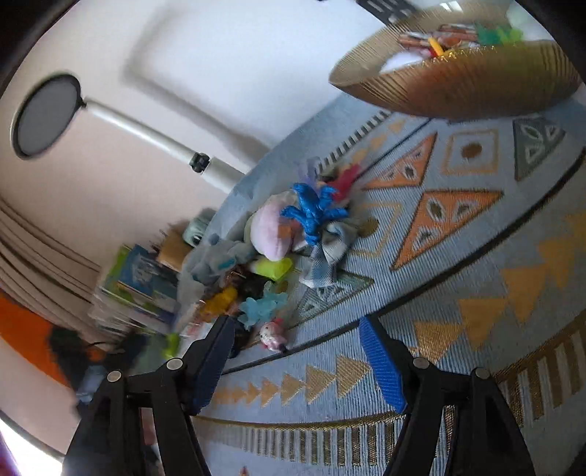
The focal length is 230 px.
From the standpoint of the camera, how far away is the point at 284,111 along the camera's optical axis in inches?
13.40

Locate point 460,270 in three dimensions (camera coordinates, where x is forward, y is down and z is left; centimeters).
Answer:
(9.1, 0.7, -8.4)

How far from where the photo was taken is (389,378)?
72 millimetres

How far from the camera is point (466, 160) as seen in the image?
0.11 m

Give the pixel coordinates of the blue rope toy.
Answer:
(314,210)

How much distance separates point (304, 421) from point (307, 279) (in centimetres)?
10.5

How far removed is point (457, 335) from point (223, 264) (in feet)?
0.72

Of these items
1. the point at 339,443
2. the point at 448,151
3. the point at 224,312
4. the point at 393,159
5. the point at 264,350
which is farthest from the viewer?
the point at 224,312

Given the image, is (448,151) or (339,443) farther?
(448,151)

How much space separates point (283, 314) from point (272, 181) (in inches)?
8.78

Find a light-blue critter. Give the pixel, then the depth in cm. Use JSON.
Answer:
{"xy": [264, 305], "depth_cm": 19.7}

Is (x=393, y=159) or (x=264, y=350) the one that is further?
(x=264, y=350)

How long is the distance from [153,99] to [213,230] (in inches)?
12.21

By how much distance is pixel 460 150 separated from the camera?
0.11 metres

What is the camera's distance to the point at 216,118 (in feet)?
1.12

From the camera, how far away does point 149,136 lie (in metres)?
0.28

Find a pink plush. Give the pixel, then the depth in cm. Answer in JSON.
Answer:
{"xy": [269, 230], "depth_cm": 18.9}

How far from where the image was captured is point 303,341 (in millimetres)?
157

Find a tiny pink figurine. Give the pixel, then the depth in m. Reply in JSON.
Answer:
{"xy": [273, 335], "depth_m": 0.169}

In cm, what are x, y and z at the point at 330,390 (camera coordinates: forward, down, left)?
(11.9, 8.1, -2.2)

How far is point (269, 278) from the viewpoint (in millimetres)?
216
